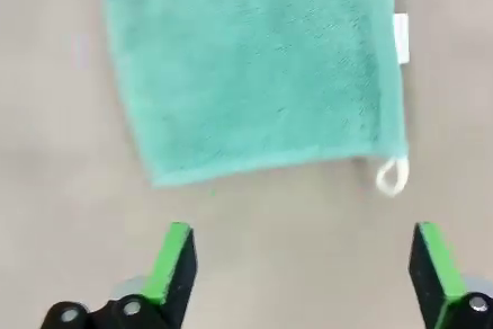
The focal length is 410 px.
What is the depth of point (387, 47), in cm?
24.5
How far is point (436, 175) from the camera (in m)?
0.273
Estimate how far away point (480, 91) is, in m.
0.256
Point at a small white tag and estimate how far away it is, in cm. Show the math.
Location: (401, 21)
Endpoints: (400, 13), (402, 63)
Size in the image = sqrt((402 - 400)**2 + (63 - 13)**2) = 50 px
Actual size ~ 3.1 cm
Distance = focal length * actual size / size in the image = 410 * 3.1 / 50 = 25.4 cm
